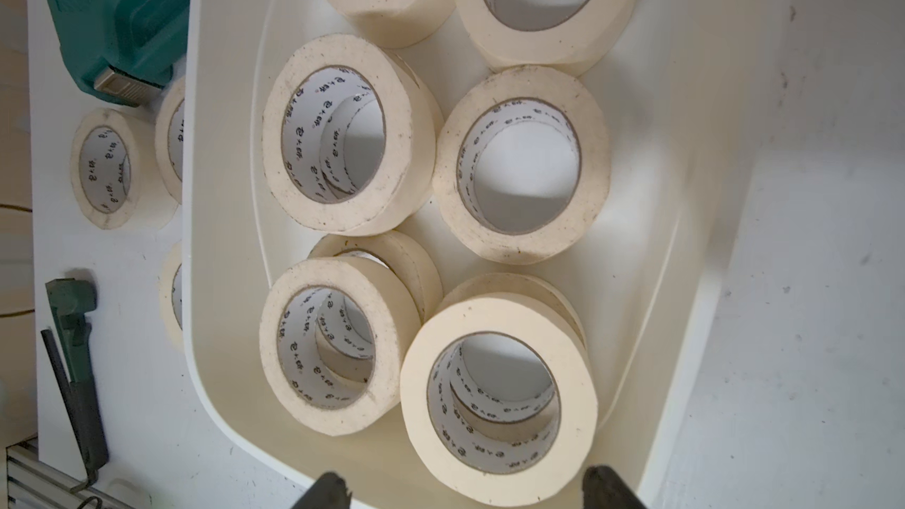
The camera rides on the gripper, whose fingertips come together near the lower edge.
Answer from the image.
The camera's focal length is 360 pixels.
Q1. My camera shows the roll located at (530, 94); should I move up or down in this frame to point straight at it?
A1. up

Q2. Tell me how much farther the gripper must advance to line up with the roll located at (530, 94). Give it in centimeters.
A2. roughly 19.1 centimeters

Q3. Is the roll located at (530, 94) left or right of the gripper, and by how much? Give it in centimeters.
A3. right: 4.5 centimeters

